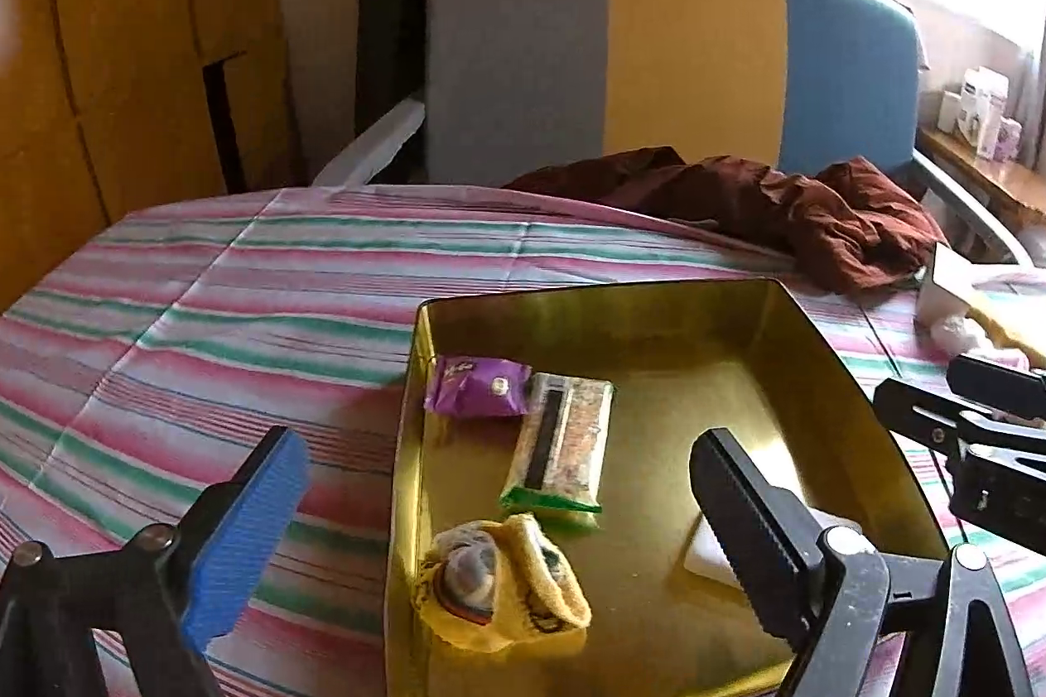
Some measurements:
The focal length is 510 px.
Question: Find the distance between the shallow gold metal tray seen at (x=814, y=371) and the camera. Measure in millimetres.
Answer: 306 mm.

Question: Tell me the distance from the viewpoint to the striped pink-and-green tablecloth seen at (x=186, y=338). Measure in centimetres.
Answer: 40.8 cm.

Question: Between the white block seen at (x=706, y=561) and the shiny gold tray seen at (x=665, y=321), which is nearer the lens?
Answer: The white block.

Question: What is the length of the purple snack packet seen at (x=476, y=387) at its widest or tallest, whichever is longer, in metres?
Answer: 0.063 m.

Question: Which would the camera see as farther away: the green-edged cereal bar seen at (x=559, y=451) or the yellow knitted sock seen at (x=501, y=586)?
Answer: The green-edged cereal bar.

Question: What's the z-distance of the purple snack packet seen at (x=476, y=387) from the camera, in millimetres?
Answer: 320 mm.

